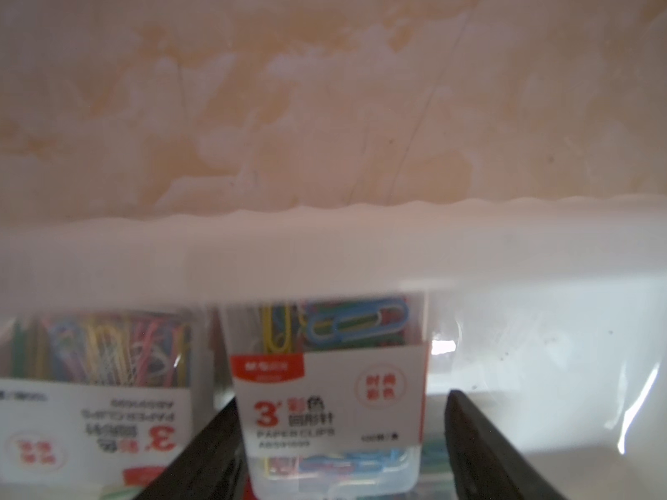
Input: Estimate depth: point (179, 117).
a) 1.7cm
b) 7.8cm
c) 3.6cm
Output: b)
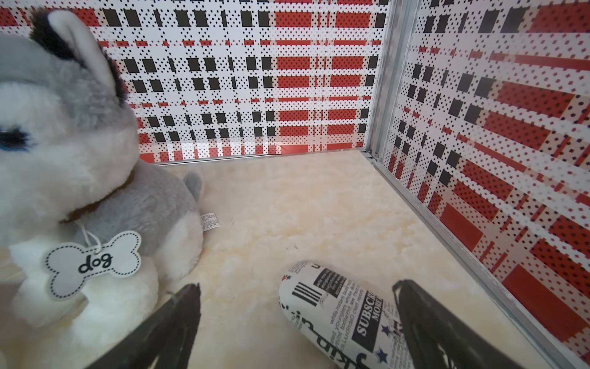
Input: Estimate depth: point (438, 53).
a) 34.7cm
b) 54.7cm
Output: a)
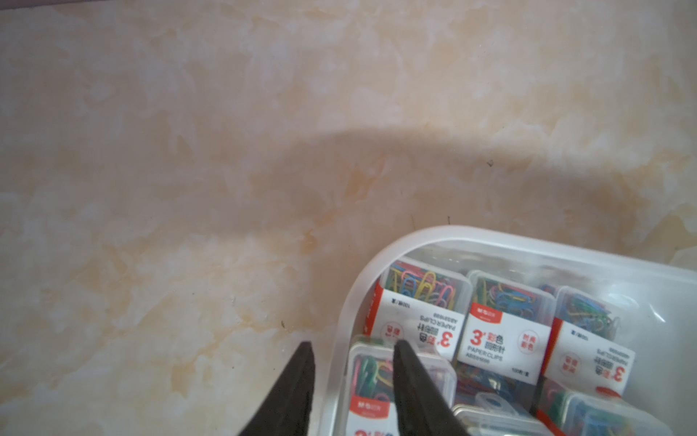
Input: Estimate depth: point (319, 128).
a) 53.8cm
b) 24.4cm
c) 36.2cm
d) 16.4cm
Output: d)
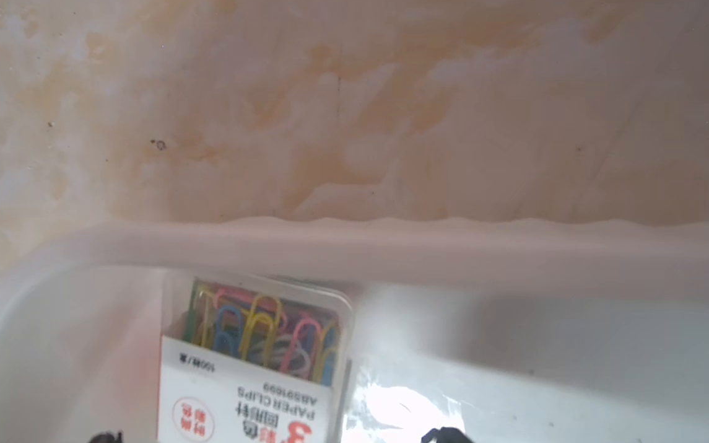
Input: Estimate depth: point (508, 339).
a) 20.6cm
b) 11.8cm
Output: b)
